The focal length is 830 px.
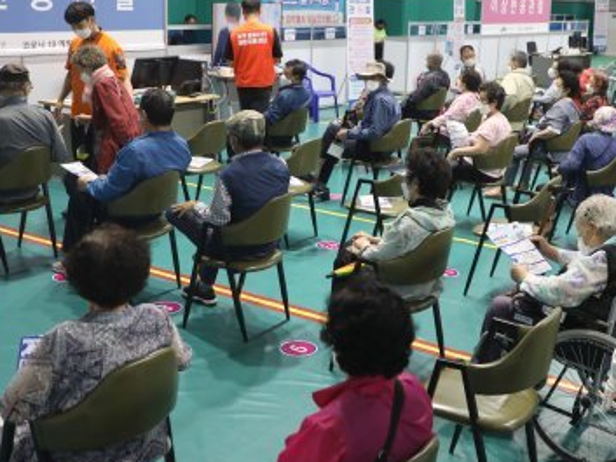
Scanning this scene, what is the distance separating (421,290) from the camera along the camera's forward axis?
3788 millimetres

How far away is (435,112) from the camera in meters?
8.58

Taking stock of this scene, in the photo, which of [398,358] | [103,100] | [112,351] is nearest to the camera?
[398,358]

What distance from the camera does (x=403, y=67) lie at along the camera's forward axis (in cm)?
1246

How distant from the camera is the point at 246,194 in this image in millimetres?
4206

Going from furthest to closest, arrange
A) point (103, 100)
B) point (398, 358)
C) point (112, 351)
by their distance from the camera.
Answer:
point (103, 100), point (112, 351), point (398, 358)

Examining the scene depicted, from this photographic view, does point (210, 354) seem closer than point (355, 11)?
Yes

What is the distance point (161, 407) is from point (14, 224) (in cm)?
406

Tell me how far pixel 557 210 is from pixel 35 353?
4.00 m

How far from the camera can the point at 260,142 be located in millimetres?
4292

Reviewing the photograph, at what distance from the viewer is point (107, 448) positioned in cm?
246

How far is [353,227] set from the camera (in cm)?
623

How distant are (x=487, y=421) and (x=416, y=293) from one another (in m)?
1.05

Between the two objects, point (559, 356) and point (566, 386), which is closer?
point (559, 356)

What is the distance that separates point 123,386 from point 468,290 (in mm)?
3091

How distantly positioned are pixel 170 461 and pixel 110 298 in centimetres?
61

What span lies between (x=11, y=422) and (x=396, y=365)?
1.09 m

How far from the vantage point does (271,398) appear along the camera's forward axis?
12.3 ft

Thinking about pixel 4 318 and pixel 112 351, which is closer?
pixel 112 351

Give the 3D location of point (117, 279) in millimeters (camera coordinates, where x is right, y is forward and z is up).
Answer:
(-512, 2339, -130)

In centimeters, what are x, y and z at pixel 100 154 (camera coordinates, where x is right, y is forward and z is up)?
(-128, 530, 48)

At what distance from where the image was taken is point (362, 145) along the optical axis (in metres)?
6.54

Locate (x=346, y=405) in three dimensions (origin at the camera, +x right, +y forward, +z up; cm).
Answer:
(9, 187, -39)
